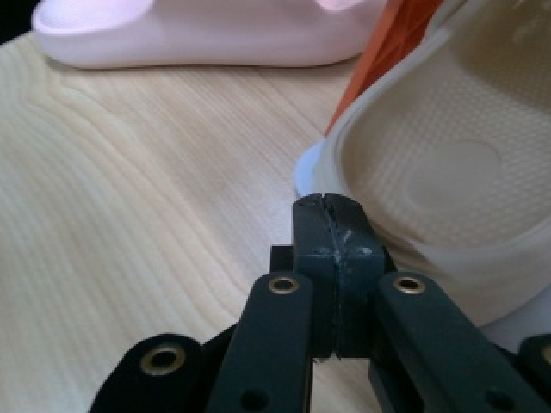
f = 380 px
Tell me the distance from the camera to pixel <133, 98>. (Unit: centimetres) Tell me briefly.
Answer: Somewhere near 24.7 centimeters.
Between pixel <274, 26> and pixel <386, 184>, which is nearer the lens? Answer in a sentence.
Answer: Pixel <386, 184> is nearer.
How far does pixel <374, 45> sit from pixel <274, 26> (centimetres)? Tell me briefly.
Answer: Close to 8.7 centimeters.
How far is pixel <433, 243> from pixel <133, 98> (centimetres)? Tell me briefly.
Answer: Somewhere around 21.5 centimeters.
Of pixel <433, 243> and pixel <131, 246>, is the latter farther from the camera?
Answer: Yes.
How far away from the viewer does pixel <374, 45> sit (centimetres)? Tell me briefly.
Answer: Maybe 14.5 centimeters.
